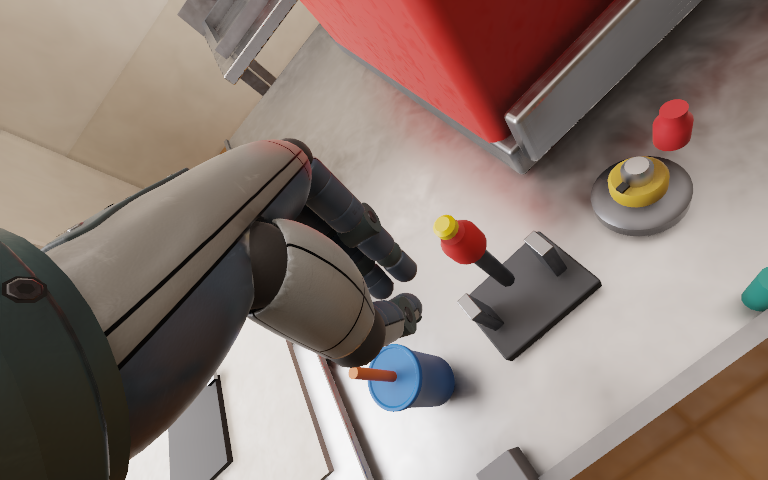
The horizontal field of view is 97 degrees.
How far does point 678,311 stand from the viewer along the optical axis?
44.4cm

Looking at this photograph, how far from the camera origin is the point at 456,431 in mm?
550

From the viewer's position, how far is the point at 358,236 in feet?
0.50

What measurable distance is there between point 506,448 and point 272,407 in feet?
1.62

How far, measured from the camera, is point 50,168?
2951 mm

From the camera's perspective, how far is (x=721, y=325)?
0.42m

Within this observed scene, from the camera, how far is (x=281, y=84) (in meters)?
1.45

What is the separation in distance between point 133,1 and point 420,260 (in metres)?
3.55

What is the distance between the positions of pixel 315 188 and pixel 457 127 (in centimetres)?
66.7

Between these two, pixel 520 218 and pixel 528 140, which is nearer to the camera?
pixel 528 140

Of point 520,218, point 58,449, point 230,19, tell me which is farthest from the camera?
point 230,19

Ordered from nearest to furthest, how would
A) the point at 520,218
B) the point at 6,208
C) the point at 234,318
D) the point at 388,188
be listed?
the point at 234,318, the point at 520,218, the point at 388,188, the point at 6,208

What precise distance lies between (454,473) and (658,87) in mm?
702

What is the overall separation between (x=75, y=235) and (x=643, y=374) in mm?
574

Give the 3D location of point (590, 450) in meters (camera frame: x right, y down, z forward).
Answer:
(0.265, 0.270, 0.437)

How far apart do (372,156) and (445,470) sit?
717 mm

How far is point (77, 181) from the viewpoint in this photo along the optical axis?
3.07 metres

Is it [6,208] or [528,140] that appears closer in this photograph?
[528,140]

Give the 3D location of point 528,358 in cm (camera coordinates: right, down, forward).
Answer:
(22.4, 18.4, 52.7)

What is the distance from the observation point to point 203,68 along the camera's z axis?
3.25 m

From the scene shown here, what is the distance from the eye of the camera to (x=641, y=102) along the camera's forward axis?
22.16 inches

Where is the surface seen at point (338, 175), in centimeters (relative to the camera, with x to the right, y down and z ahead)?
(-13.1, -18.6, 98.1)

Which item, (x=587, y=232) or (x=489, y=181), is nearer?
(x=587, y=232)
